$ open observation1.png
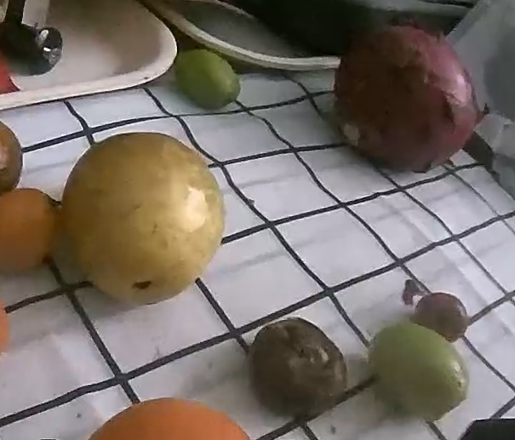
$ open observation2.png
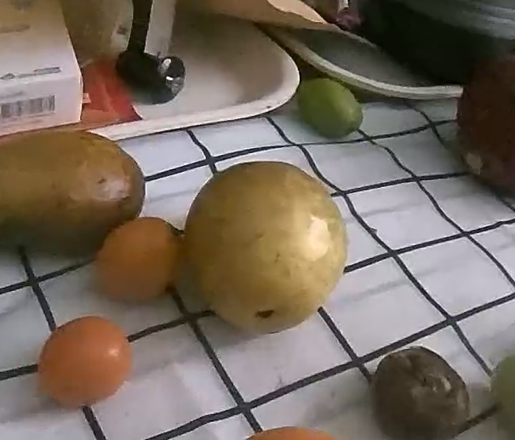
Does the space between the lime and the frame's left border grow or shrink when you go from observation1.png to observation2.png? grow
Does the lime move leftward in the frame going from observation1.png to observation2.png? no
